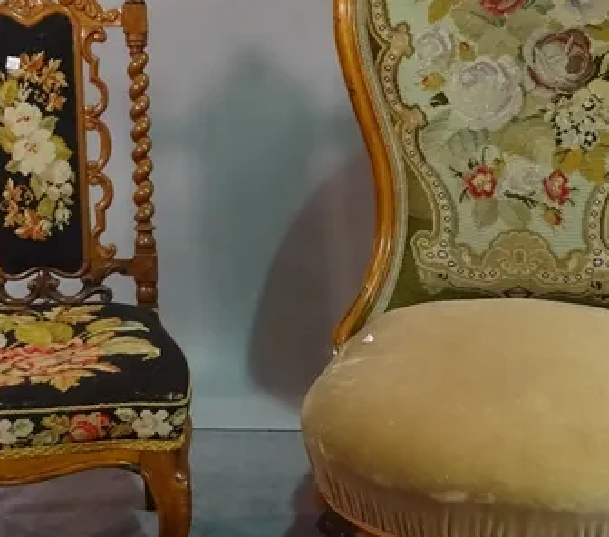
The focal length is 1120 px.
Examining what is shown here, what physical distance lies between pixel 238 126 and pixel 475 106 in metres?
0.76

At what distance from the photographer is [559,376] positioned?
4.74 ft

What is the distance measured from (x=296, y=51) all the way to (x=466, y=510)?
1.32m

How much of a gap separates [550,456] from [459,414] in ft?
0.40

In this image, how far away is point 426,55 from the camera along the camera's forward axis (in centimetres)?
182

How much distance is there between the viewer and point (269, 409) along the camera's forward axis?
254 centimetres

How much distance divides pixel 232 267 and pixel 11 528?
31.8 inches

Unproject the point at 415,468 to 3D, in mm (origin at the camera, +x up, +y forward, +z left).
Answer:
(-243, 1356, -135)

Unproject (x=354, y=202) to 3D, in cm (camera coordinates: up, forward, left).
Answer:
(15, 247, -11)

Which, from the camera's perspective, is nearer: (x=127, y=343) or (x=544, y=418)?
(x=544, y=418)

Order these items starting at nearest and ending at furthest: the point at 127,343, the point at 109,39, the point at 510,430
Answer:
the point at 510,430
the point at 127,343
the point at 109,39

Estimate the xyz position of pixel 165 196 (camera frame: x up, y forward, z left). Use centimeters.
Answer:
(16, 250, 31)

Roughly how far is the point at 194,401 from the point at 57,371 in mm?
1019

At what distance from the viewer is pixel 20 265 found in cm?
191

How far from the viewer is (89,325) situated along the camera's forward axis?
5.76ft

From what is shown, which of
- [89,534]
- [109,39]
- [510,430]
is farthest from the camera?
[109,39]

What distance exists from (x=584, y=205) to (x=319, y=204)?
78 centimetres

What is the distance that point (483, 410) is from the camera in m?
1.38

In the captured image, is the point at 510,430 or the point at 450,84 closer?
the point at 510,430

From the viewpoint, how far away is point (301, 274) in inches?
99.5

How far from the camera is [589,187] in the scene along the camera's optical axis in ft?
5.97

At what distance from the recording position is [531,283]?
1.85 m
